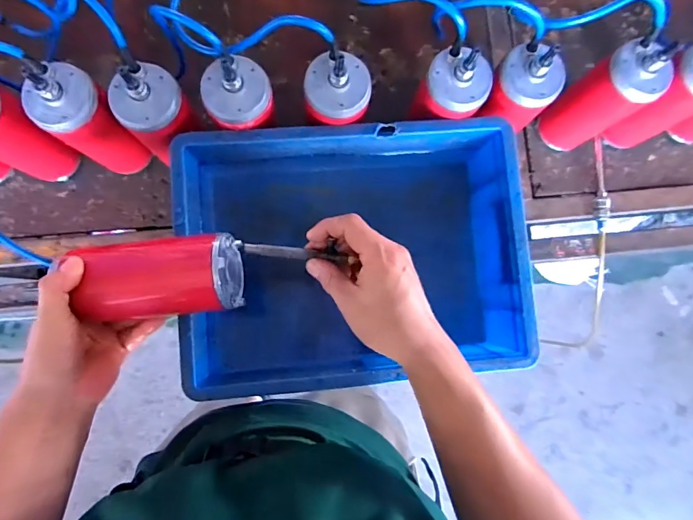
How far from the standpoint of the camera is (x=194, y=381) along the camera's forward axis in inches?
18.20

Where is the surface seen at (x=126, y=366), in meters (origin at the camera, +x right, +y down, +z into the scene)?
(-0.691, 0.334, 1.343)

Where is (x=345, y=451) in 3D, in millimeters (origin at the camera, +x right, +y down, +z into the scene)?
(-1, 196, 439)

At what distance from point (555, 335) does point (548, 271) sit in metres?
0.373

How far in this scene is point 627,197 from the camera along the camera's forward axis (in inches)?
26.38

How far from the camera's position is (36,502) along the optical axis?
0.354 meters

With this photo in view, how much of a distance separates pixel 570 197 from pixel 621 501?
4.132 feet

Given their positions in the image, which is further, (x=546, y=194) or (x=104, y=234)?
(x=546, y=194)

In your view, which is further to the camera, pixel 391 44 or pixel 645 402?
pixel 645 402

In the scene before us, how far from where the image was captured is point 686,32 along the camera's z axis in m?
0.712

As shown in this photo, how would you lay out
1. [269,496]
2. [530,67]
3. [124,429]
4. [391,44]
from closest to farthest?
1. [269,496]
2. [530,67]
3. [391,44]
4. [124,429]

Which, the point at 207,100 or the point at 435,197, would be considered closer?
the point at 207,100

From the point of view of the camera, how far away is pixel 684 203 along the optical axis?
0.684 m

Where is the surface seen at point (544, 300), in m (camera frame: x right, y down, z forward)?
(0.677, 0.140, 1.465)

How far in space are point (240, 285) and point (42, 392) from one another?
195 mm

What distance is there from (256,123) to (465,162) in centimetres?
29.1

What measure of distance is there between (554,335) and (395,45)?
1.190 metres

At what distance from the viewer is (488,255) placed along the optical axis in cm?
57.9

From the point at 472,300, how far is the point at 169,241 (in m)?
0.410

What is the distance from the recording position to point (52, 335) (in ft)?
1.253

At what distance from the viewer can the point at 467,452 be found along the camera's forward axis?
352 mm

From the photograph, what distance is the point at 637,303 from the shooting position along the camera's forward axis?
143.6cm

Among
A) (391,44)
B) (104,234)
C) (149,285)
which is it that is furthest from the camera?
(391,44)
